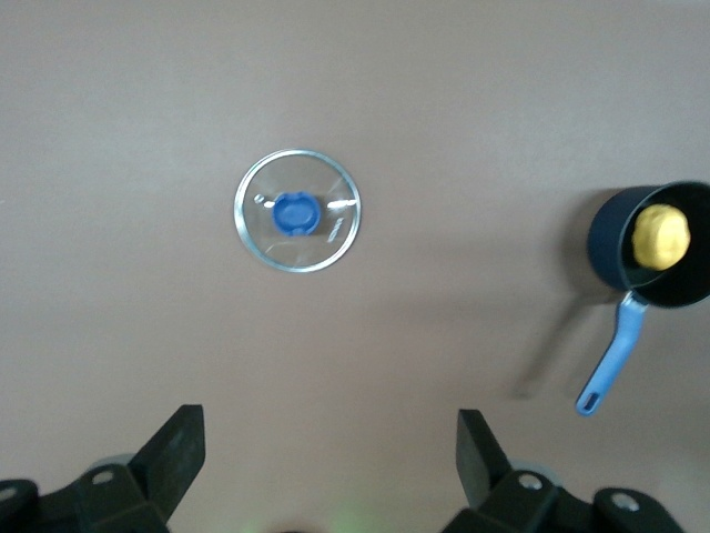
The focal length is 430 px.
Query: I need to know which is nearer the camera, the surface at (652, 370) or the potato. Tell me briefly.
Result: The closer one is the potato.
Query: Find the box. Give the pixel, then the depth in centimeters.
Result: No box in view, so I can't say.
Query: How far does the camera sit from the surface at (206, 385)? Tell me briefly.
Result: Close to 64.9 centimetres.
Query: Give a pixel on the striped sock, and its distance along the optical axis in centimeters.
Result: I don't see any striped sock in this image.
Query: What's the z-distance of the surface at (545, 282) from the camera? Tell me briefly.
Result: 64.9 centimetres.
